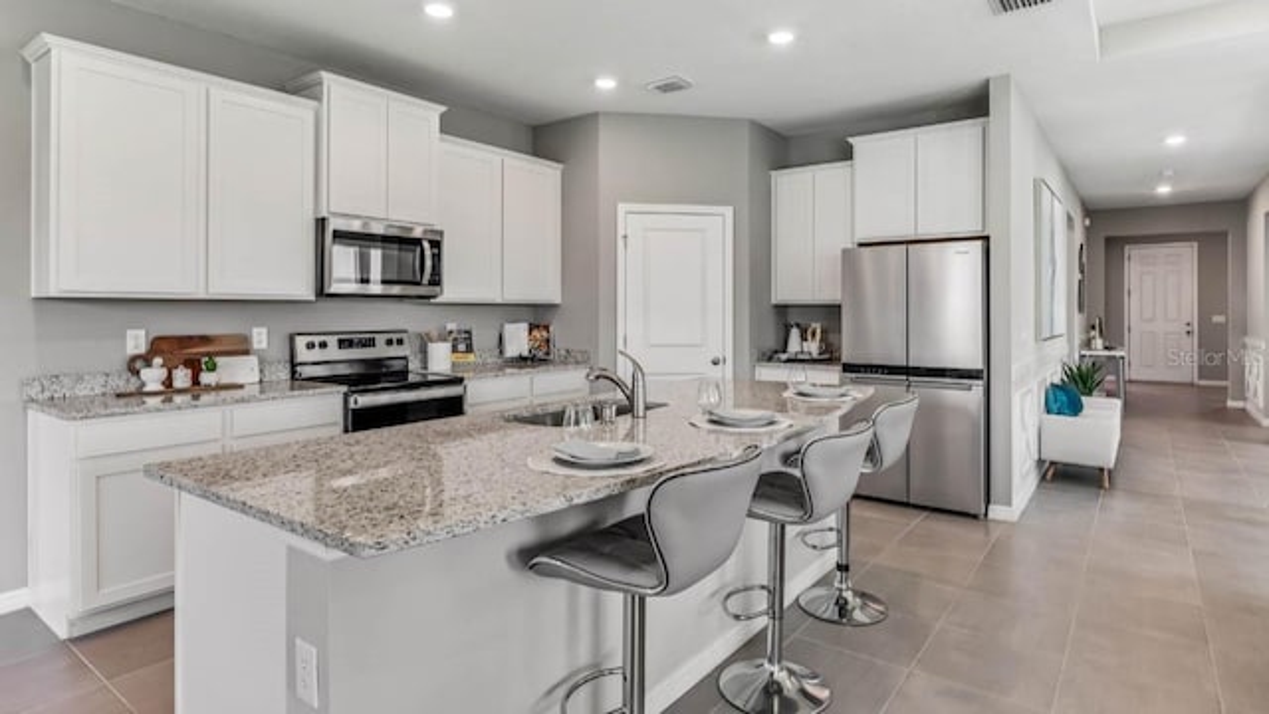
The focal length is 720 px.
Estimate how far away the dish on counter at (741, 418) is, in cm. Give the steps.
Edges: (706, 418), (777, 418)
Actual size ≈ 24.4 cm
Size in pixels = 777 − 706 = 71 px
Depth = focal length × actual size / size in pixels = 720 × 24.4 / 71 = 247.4 cm
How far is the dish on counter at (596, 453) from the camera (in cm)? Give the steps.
Edges: (552, 452), (652, 455)
Actual size ≈ 25.5 cm
Size in pixels = √((652 − 552)² + (455 − 452)²) = 100 px
Depth = focal length × actual size / size in pixels = 720 × 25.5 / 100 = 183.6 cm
